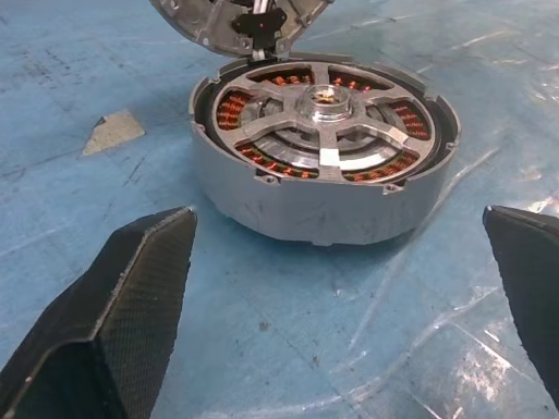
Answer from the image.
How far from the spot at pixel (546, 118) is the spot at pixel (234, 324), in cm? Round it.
Best guess: 20 cm.
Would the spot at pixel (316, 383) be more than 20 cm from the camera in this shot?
No
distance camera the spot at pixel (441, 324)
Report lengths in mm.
It's about 127 mm away.
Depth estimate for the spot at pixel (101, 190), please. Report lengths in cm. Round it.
Looks like 16 cm.
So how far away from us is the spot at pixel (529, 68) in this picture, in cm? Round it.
The camera is 27 cm from the spot at pixel (529, 68).
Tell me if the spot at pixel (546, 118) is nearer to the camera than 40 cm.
Yes
